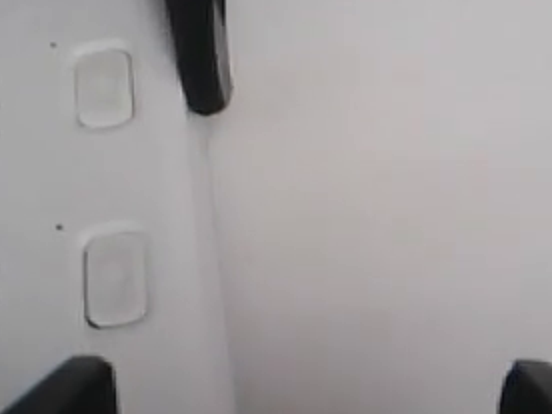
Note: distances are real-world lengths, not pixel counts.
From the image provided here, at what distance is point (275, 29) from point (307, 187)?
43 millimetres

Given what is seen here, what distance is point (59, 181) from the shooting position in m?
0.189

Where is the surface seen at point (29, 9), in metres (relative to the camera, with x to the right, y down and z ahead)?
(-0.052, -0.042, 0.208)

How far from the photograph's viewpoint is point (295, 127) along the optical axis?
0.221 meters

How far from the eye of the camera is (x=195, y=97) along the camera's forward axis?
0.646 feet

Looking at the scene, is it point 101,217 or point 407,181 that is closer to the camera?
point 101,217

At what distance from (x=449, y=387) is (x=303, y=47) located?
86 mm

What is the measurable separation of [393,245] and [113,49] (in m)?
0.070

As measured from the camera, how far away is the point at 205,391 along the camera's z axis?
0.561ft

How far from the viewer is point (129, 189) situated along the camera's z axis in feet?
0.616

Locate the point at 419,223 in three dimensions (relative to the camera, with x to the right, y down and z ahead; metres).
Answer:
(0.030, 0.003, 0.207)

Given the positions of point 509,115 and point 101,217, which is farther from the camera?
point 509,115

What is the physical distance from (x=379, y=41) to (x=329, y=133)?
0.026 m

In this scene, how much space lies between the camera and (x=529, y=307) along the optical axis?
7.73 inches

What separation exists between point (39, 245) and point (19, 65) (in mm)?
41

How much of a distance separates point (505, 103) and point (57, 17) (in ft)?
0.321

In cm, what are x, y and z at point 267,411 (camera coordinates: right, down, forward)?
(-0.2, 4.0, 19.4)

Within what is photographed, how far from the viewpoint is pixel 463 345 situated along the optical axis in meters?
0.195

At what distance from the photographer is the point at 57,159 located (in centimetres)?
19.2

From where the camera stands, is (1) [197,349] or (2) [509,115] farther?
(2) [509,115]

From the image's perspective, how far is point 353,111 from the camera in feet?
0.724
